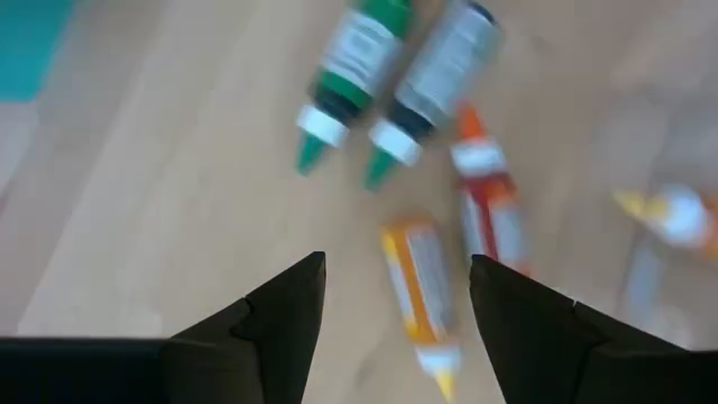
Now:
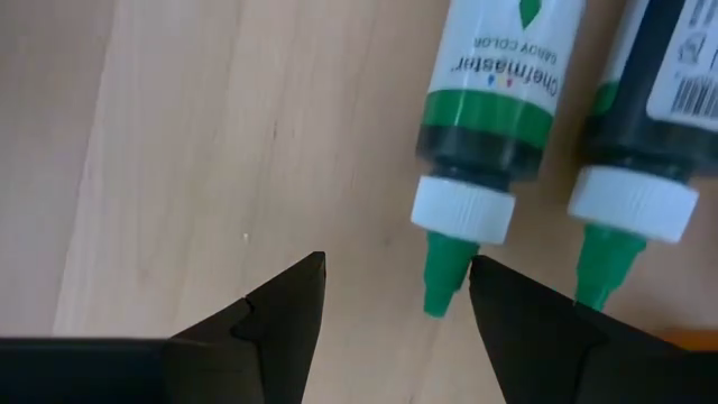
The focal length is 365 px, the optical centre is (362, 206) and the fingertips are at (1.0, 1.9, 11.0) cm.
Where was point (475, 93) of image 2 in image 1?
[332, 73]
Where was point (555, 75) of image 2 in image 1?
[368, 74]
